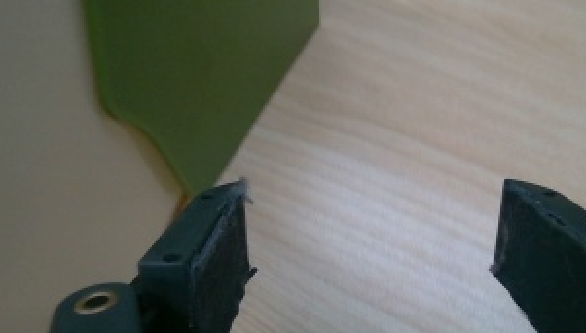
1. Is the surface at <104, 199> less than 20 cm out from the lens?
Yes
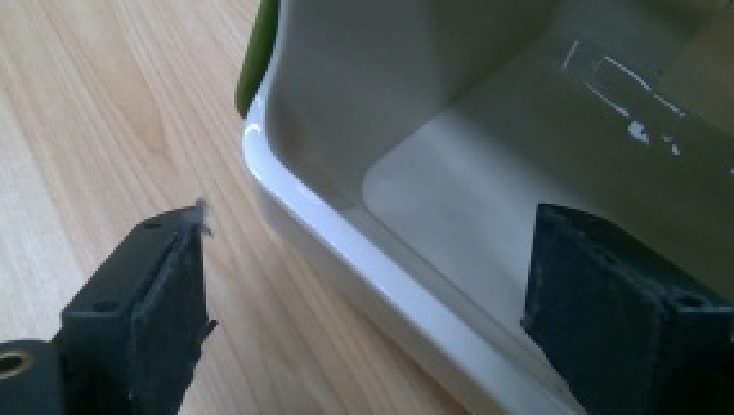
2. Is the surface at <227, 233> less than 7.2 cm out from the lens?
No
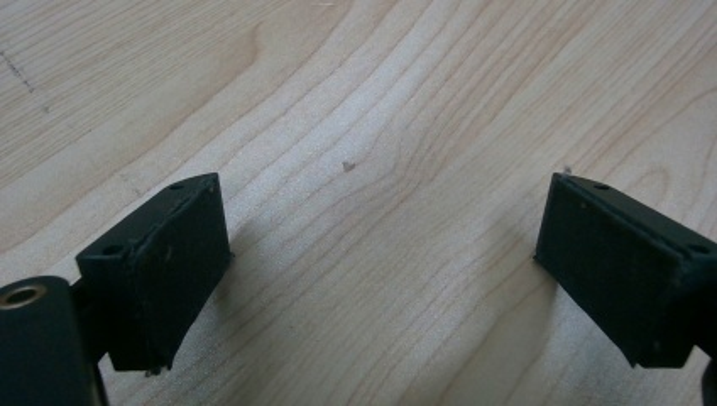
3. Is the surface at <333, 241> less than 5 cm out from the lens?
No
